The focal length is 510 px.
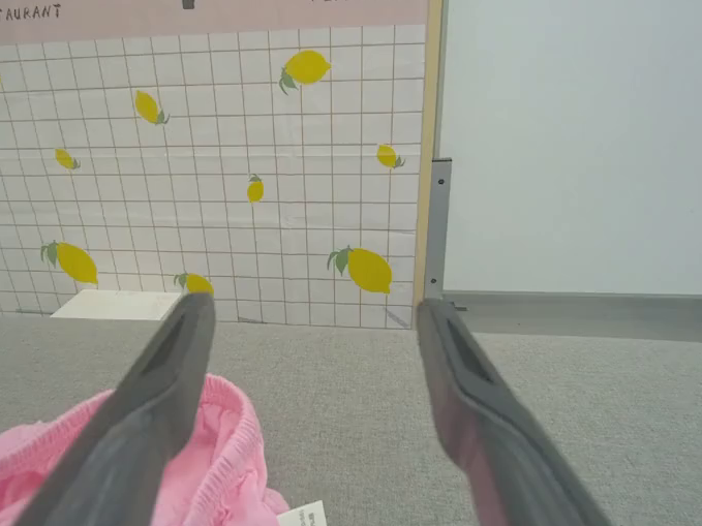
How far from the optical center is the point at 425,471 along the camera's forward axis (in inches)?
11.21

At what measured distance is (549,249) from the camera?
3.529 ft

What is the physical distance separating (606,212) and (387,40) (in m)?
0.56

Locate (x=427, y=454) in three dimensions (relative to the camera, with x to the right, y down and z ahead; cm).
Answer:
(4.4, 11.0, 29.9)

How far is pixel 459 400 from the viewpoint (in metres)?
0.09

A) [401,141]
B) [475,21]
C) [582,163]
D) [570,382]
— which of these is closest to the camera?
[570,382]

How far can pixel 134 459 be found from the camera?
71 mm

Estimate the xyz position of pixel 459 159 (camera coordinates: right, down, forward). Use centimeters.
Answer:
(20.9, -20.0, 101.1)

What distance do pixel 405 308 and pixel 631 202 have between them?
48.4 centimetres

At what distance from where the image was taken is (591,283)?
3.609 ft

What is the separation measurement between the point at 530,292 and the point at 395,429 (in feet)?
2.87

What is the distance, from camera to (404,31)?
0.78 meters

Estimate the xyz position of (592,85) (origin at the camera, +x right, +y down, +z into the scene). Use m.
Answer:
(0.429, -0.317, 0.948)

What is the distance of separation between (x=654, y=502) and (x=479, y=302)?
867 mm

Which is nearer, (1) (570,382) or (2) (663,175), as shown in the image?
(1) (570,382)

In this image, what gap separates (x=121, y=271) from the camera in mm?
968

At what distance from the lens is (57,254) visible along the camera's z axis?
0.96 metres

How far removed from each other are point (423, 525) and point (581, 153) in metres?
0.90

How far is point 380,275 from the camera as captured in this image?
934 millimetres

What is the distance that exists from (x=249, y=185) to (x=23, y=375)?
57.4cm

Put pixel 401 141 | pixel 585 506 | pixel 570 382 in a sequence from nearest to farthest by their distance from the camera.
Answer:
pixel 585 506, pixel 570 382, pixel 401 141

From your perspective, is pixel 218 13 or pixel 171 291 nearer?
pixel 218 13

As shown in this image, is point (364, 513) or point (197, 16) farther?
point (197, 16)
